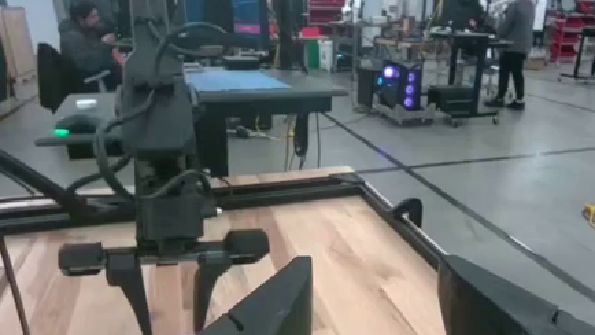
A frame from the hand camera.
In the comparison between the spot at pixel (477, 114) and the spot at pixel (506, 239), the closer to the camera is the spot at pixel (506, 239).
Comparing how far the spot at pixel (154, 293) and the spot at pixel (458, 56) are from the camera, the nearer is the spot at pixel (154, 293).
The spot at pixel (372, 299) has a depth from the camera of 0.58 m.
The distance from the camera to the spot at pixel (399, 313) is 0.55 m.
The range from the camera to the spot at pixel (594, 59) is 5.39 m.
